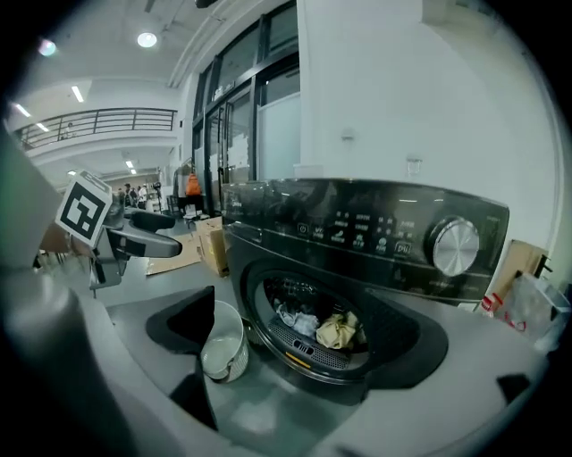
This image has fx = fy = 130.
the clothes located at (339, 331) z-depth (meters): 0.375
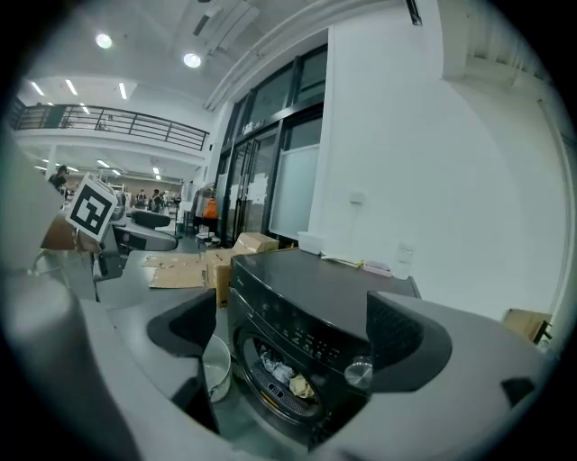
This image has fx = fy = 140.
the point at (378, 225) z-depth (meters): 0.836
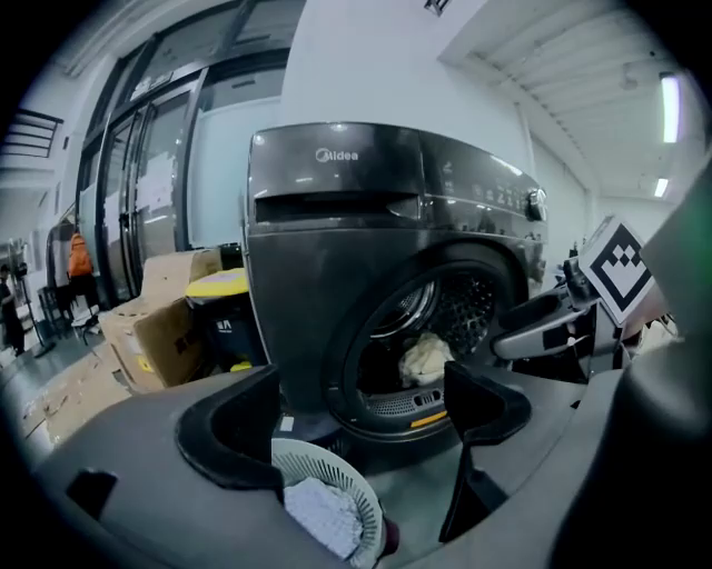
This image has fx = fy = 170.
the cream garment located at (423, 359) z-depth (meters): 0.436
